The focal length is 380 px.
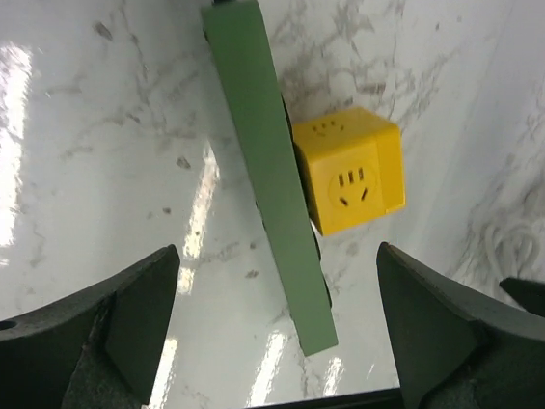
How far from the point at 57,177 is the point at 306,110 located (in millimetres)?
163

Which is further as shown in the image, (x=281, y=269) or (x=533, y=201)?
(x=533, y=201)

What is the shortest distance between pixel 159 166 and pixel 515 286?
31.9 cm

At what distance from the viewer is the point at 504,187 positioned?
1.266ft

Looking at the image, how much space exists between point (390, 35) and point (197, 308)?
24.7 centimetres

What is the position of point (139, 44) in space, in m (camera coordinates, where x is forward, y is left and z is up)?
(0.211, 0.074, 0.089)

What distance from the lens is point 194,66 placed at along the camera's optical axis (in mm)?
227

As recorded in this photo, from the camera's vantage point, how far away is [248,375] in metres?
0.334

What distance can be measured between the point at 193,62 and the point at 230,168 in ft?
0.233

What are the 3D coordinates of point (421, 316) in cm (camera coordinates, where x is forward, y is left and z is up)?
(10.1, -4.0, -3.1)

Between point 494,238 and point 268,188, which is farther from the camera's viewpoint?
point 494,238

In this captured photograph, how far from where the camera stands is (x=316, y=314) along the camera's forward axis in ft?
0.894

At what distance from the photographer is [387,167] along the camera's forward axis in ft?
0.739

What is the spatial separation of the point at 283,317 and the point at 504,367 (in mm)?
274

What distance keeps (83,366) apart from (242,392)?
0.293 meters

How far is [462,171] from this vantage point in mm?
352

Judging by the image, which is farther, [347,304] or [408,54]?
[347,304]

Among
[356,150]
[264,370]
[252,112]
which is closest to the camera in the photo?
[252,112]

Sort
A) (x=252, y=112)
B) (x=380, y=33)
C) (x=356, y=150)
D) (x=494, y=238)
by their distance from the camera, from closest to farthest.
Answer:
(x=252, y=112)
(x=356, y=150)
(x=380, y=33)
(x=494, y=238)

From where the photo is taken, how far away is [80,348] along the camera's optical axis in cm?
7.7

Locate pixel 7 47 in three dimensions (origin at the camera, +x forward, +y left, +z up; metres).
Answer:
(0.189, 0.132, 0.078)

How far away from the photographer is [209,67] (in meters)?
0.230

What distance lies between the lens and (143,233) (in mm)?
250
